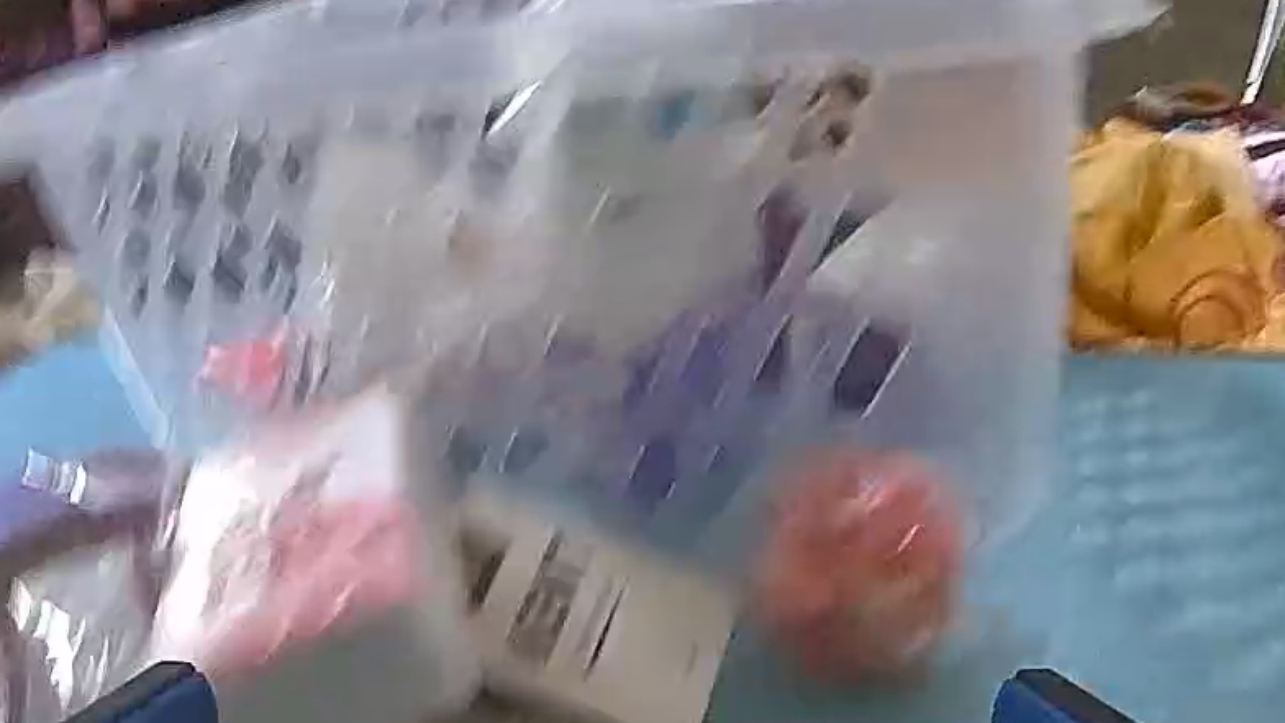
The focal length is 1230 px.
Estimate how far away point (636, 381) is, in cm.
25.9
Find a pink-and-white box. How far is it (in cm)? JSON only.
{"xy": [313, 572], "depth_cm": 17.8}
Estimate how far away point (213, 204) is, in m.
0.269
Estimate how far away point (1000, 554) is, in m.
0.259
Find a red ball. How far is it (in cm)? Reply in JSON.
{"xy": [862, 564], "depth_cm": 21.7}
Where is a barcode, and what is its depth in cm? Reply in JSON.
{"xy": [592, 622], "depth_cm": 21.3}
